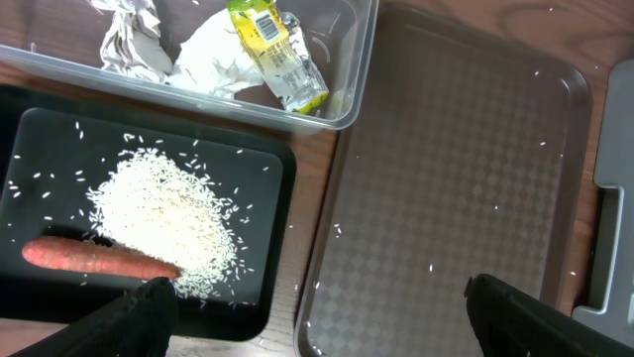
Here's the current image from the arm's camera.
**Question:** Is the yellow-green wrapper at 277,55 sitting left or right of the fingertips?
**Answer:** left

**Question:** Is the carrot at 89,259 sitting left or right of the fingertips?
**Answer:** left

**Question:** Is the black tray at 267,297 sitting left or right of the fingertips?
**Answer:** left

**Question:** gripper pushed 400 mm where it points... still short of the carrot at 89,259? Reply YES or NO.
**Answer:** NO

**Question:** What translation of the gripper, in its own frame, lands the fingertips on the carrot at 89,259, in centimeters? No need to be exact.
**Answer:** 21 cm left, 12 cm down and 15 cm forward

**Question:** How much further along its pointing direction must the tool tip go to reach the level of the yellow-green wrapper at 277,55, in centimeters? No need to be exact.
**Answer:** about 27 cm

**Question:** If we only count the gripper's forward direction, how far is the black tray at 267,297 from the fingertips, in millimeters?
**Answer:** about 171 mm

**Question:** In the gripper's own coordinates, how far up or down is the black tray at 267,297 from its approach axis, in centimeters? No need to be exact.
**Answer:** 18 cm down

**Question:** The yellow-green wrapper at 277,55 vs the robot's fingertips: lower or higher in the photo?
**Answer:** higher

